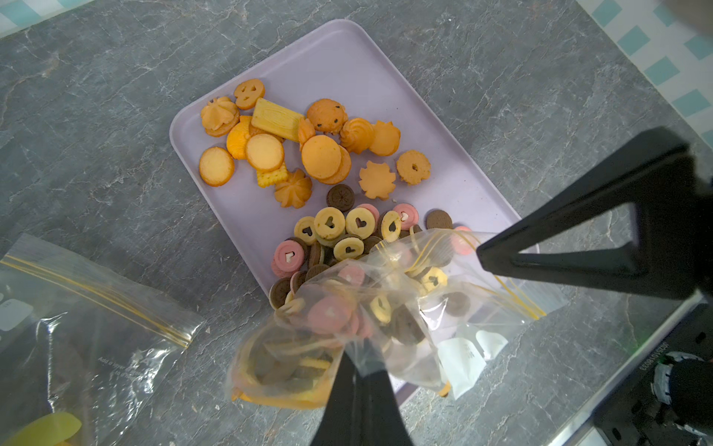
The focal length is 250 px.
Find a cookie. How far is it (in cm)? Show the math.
Location: (332, 228)
Edges: (325, 207), (334, 239)
Span in pixels = sqrt((334 - 325)**2 + (239 - 207)**2) = 33 px
Physical span ~ 3.2 cm
Depth = focal length * physical span / span in pixels = 250 * 3.2 / 33 = 24.2 cm
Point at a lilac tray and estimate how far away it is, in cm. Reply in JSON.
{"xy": [348, 58], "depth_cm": 32.8}
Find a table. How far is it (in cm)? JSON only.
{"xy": [116, 116], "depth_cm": 29.5}
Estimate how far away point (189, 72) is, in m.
0.31
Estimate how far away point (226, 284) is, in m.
0.26
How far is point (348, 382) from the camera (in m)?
0.07
